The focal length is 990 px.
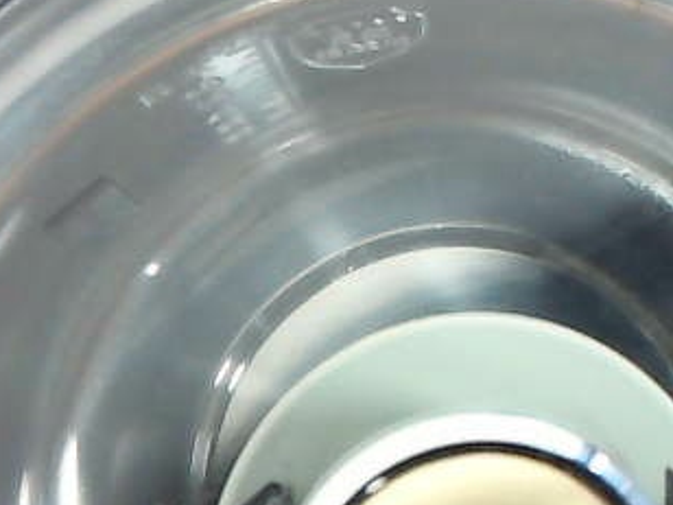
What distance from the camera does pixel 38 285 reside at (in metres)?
0.194

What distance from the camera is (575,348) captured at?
0.389 feet

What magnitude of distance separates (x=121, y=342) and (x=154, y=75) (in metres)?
0.056

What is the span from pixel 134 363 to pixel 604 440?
121 mm

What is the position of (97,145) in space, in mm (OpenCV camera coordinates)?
(-42, -19, 189)

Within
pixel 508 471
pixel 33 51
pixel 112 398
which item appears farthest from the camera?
pixel 112 398

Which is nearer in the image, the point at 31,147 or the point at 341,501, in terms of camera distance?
the point at 341,501

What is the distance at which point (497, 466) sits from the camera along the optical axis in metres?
0.100

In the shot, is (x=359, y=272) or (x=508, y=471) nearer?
(x=508, y=471)

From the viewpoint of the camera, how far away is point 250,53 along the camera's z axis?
18.6cm

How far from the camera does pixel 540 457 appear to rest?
0.099 metres

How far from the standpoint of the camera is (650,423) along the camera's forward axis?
11.9 centimetres

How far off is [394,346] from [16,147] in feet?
0.299

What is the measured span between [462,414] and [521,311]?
12.7cm

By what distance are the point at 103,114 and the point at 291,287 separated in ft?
0.181

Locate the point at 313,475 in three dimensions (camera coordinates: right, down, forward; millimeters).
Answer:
(-3, 26, 118)

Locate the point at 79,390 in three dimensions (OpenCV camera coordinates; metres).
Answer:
(-0.050, 0.027, 0.205)

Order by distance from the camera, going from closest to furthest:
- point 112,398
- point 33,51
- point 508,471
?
point 508,471, point 33,51, point 112,398

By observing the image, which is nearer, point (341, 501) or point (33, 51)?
point (341, 501)

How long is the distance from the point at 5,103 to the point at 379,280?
82mm

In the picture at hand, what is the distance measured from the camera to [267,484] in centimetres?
11.3

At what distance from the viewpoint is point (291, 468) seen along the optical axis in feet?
0.396

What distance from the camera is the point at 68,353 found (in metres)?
0.202
